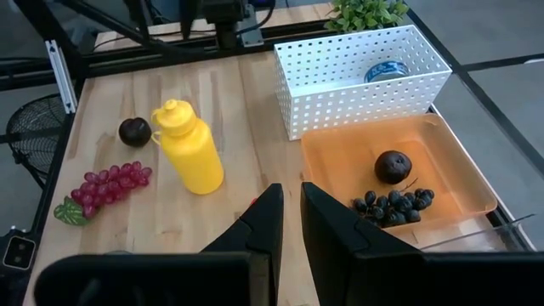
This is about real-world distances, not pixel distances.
direct distance point (524, 30)–point (205, 30): 2624 mm
direct distance point (48, 14)–point (533, 109): 2350 mm
direct distance point (304, 69)–point (212, 123): 224 mm
viewer distance to point (48, 14): 540 mm
